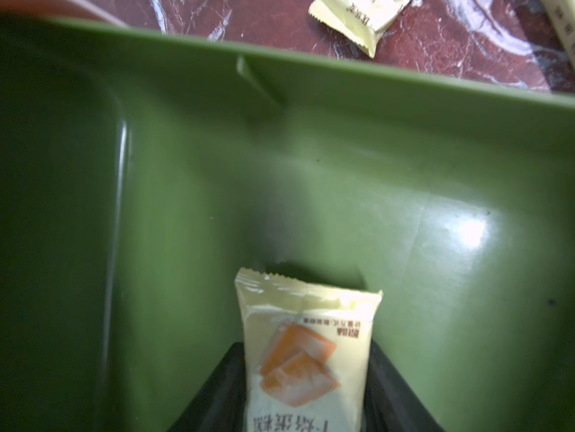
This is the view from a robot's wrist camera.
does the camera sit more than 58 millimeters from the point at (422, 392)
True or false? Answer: true
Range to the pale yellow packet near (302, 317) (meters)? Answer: 0.076
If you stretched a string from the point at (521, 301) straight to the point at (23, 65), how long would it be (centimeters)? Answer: 17.5
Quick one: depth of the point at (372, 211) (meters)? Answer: 0.087
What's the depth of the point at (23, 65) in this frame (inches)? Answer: 3.1
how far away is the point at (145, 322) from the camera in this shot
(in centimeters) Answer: 12.7
